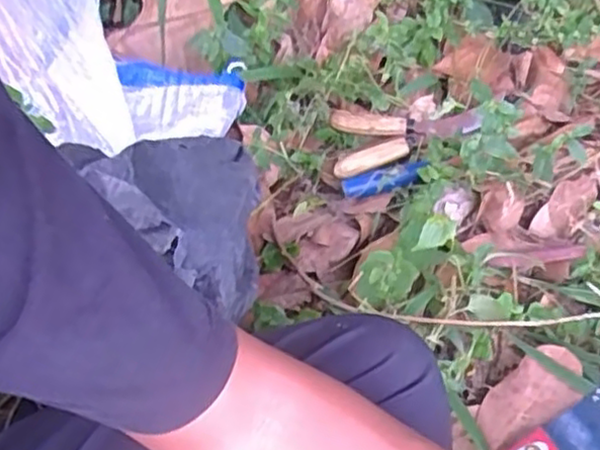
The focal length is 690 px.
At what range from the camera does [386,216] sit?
0.727 m

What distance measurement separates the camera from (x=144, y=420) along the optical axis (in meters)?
0.313

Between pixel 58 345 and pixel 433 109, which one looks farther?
pixel 433 109

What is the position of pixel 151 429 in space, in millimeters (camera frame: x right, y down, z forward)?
(-66, 93, 318)

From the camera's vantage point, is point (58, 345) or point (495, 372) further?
point (495, 372)

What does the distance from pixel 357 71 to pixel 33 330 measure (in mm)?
616

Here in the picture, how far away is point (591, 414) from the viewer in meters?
0.558

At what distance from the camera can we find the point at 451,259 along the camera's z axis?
0.628 metres

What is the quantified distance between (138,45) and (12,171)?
2.386 feet

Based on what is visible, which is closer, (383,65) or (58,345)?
(58,345)

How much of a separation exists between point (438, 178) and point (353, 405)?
392 millimetres

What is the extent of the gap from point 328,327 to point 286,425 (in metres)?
0.107

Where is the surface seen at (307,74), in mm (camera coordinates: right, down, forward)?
(12, -179, 851)

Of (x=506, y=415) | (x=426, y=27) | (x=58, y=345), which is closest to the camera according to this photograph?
(x=58, y=345)

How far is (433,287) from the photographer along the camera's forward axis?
0.637m

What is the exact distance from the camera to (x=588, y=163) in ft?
2.434

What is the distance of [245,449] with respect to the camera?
13.36 inches

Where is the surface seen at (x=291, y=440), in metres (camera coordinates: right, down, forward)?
(-0.003, 0.108, 0.342)

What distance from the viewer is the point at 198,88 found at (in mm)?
829

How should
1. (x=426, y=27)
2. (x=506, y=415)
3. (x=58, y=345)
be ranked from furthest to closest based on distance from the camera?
(x=426, y=27), (x=506, y=415), (x=58, y=345)

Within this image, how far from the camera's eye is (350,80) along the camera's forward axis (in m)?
0.831

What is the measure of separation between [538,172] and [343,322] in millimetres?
358

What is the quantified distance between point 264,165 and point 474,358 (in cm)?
31.2
